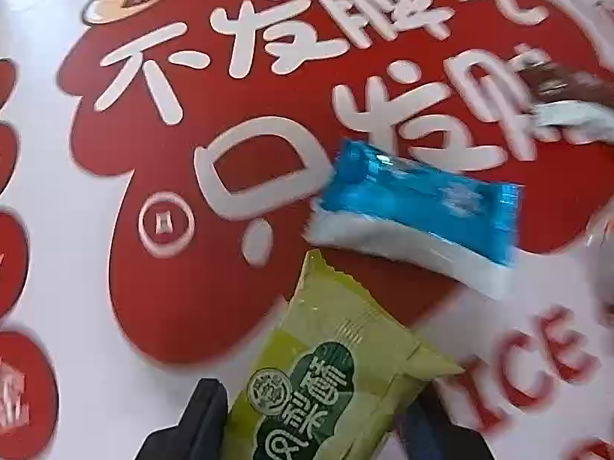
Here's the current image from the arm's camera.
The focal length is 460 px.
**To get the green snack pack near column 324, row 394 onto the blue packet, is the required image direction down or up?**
up

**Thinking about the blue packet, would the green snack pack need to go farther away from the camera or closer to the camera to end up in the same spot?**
farther

